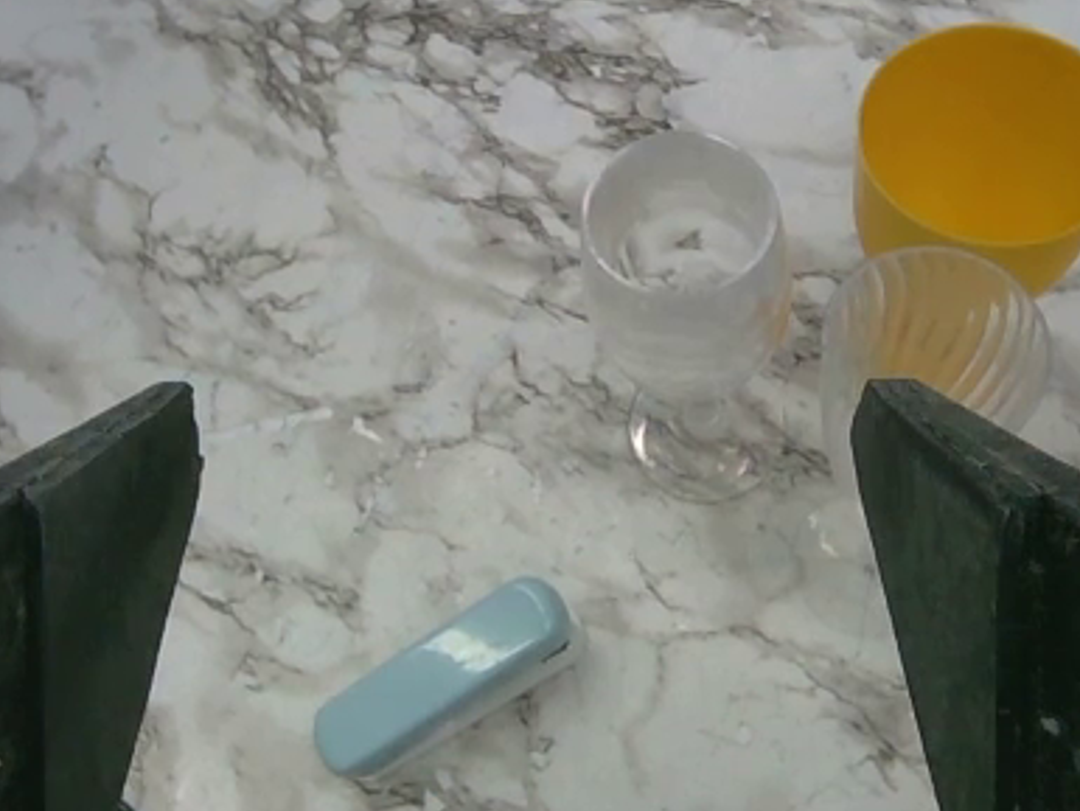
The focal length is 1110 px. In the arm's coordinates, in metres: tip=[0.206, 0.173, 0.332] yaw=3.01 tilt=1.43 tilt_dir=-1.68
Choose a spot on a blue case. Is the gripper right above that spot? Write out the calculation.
Blue case: at (511, 638)
Where the gripper would land: (679, 738)
Error right in the image ≈ -0.055 m
Error up in the image ≈ 0.029 m
Image right, in the arm's axes = (cos(yaw), sin(yaw)) = (cos(3.01), sin(3.01)) = (-0.991, 0.131)
Image up, in the arm's axes = (-sin(yaw), cos(yaw)) = (-0.131, -0.991)
Move = error right × image right + error up × image up = -0.055 × (-0.991, 0.131) + 0.029 × (-0.131, -0.991) = (0.051, -0.036) m
New position = tip + move = (0.206, 0.173) + (0.051, -0.036) = (0.257, 0.137) m
Length of the move = √(0.051² + (-0.036)²) = 0.062 m
Lined up (within 0.02 m)? 0.062 ≥ 0.02, so no
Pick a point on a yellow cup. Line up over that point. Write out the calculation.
Yellow cup: at (994, 124)
Where the gripper would land: (679, 738)
Error right in the image ≈ 0.127 m
Error up in the image ≈ 0.168 m
Image right, in the arm's axes = (cos(yaw), sin(yaw)) = (cos(3.01), sin(3.01)) = (-0.991, 0.131)
Image up, in the arm's axes = (-sin(yaw), cos(yaw)) = (-0.131, -0.991)
Move = error right × image right + error up × image up = 0.127 × (-0.991, 0.131) + 0.168 × (-0.131, -0.991) = (-0.148, -0.150) m
New position = tip + move = (0.206, 0.173) + (-0.148, -0.150) = (0.058, 0.023) m
Length of the move = √((-0.148)² + (-0.150)²) = 0.211 m
Lined up already (within 0.02 m)? 0.211 ≥ 0.02, so no
